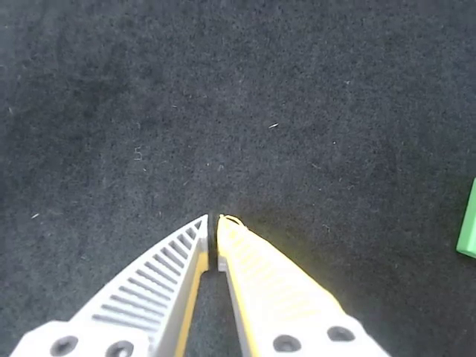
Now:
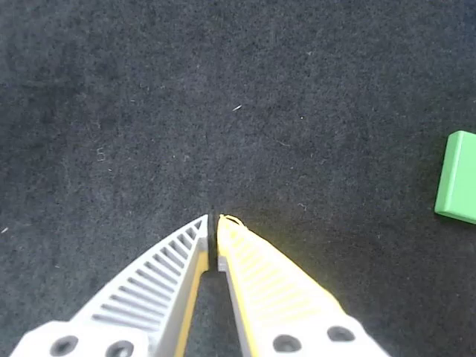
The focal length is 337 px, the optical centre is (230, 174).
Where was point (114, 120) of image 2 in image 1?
[154, 122]
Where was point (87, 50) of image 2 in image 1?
[135, 52]
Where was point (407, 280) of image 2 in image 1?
[418, 311]
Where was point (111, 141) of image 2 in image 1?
[149, 142]
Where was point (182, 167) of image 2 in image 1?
[215, 176]
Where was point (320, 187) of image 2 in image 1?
[345, 211]
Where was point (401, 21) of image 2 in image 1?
[437, 63]
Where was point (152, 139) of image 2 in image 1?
[189, 145]
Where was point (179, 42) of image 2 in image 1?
[225, 56]
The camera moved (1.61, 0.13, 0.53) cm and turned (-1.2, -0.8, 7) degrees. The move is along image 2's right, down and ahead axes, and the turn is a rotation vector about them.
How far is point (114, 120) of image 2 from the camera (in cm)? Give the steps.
In image 1: (154, 122)
Lens distortion: small
Corrected for the turn = (154, 122) rotated by (1.2, 0.8, -7) degrees = (152, 124)
Disparity in x = 152 - 114 = 38 px
Pixels from centre = 152 - 230 = -78 px
Depth = (focal length * move right - pixels from centre * move ahead) / disparity = (337 * 1.61 - (-78) * 0.53) / 38 = (542.57 - (-41.34)) / 38 = 583.91 / 38 = 15.4 cm
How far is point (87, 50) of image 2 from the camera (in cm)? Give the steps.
In image 1: (135, 52)
Lens distortion: small
Corrected for the turn = (135, 52) rotated by (1.2, 0.8, -7) degrees = (125, 57)
Disparity in x = 125 - 87 = 38 px
Pixels from centre = 125 - 230 = -105 px
Depth = (focal length * move right - pixels from centre * move ahead) / disparity = (337 * 1.61 - (-105) * 0.53) / 38 = (542.57 - (-55.65)) / 38 = 598.22 / 38 = 15.7 cm
